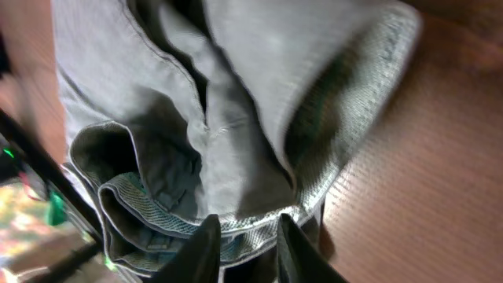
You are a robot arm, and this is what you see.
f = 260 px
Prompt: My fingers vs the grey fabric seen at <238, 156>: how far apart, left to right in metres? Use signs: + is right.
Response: -0.005

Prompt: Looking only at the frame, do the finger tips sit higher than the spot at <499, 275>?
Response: yes

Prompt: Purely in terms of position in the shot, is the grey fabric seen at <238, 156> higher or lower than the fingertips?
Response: higher

